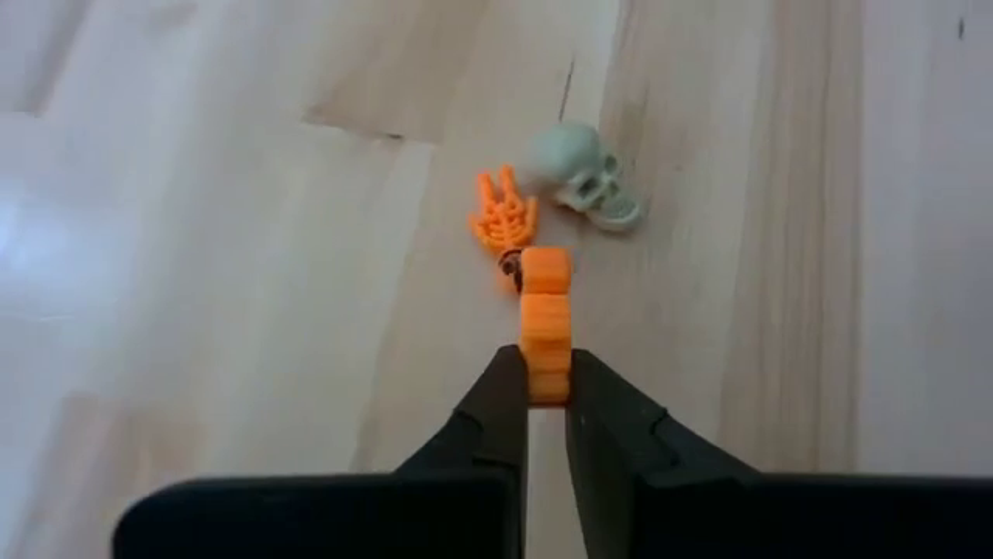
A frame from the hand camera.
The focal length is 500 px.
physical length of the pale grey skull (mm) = 34
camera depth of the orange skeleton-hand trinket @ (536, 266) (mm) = 108
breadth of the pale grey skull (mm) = 18
